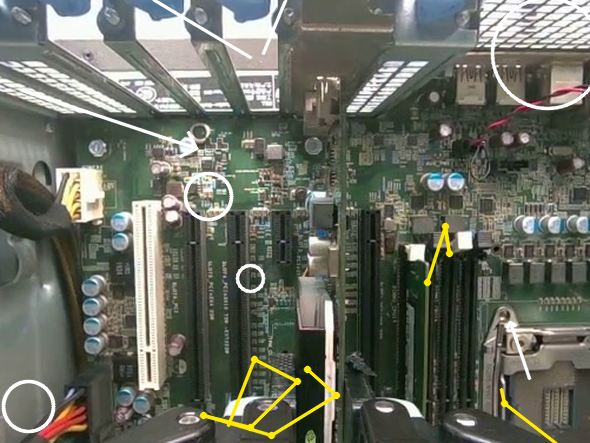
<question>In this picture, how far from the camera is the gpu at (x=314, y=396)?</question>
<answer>11.6 cm</answer>
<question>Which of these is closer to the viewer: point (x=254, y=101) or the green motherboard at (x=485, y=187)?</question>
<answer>Point (x=254, y=101)</answer>
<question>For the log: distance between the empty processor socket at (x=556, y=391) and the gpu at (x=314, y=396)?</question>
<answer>17.1 cm</answer>
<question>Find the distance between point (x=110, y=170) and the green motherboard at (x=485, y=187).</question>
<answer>17.7 cm</answer>
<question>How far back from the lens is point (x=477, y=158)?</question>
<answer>21.8 cm</answer>
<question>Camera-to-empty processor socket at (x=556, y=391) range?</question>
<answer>22.6 cm</answer>
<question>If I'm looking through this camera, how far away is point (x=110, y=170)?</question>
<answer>21.6 cm</answer>
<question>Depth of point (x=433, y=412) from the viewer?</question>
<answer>22.4 cm</answer>
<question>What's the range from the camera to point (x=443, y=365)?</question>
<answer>22.3 cm</answer>
